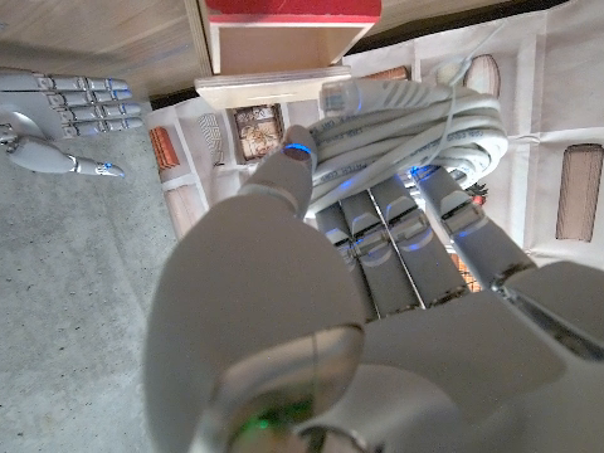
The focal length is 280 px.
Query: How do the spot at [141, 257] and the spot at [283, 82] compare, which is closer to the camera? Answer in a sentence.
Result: The spot at [141, 257] and the spot at [283, 82] differ in depth, and the closer of them is the spot at [283, 82].
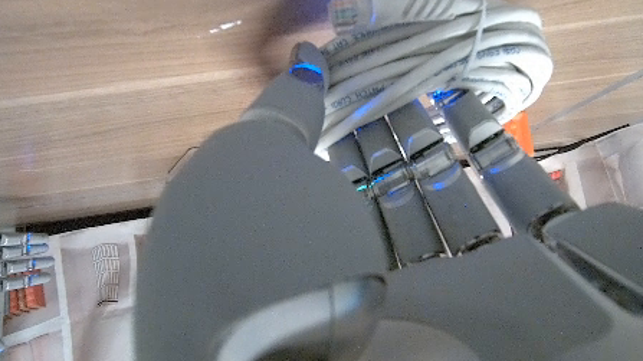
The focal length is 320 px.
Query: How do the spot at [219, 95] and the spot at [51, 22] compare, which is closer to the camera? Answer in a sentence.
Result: The spot at [219, 95] and the spot at [51, 22] differ in depth, and the closer of them is the spot at [51, 22].
